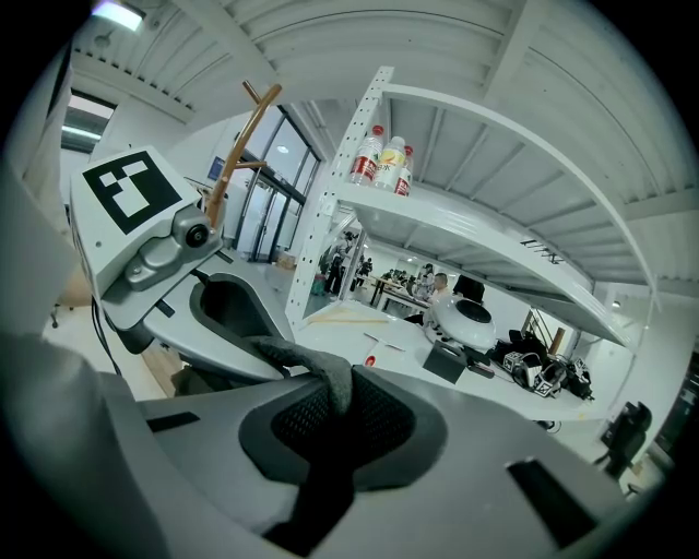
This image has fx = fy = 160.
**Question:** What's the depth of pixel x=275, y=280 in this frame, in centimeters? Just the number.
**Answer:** 362.9

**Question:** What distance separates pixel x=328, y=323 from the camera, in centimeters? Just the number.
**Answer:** 56.5

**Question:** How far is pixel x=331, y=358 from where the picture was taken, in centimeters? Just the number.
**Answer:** 10.2

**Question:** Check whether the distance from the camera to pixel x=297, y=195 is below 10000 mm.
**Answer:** Yep

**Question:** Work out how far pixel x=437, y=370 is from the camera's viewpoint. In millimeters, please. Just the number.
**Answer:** 421

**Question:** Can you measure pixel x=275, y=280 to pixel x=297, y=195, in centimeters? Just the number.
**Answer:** 319.3

